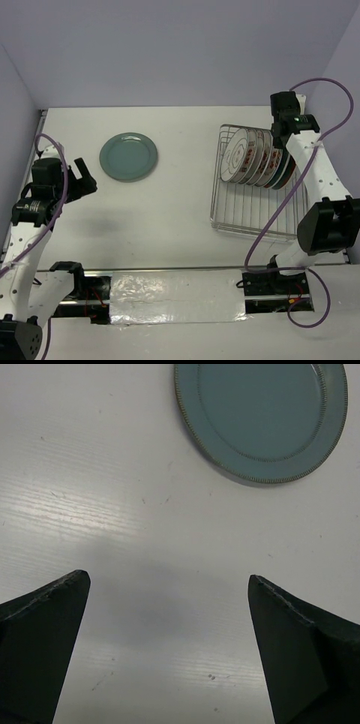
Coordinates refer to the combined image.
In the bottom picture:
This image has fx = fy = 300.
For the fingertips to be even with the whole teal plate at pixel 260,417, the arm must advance 25 centimeters.
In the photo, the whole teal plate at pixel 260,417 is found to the right of the gripper.
